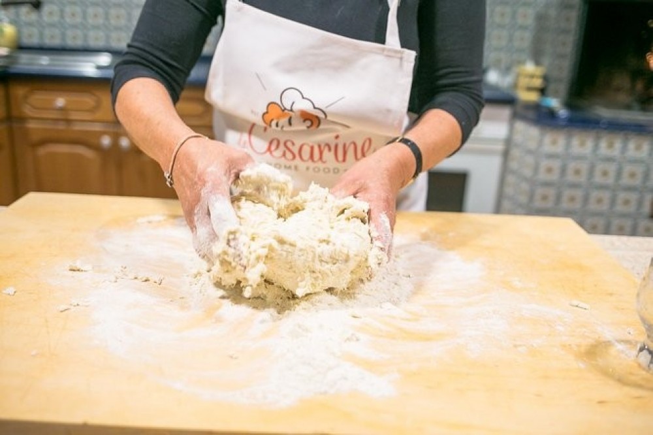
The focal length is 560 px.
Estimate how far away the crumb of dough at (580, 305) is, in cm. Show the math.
Edge pixels: (569, 302), (590, 308)
Actual size ~ 3.2 cm
Apparent size = sqrt((590 - 569)**2 + (308 - 302)**2) = 22 px
Depth = focal length * actual size / apparent size = 560 * 3.2 / 22 = 81.5 cm
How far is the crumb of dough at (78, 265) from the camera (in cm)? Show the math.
Edge pixels: (68, 265), (92, 267)
Actual size ~ 3.8 cm
Apparent size = sqrt((92 - 68)**2 + (267 - 265)**2) = 24 px
Depth = focal length * actual size / apparent size = 560 * 3.8 / 24 = 88.7 cm
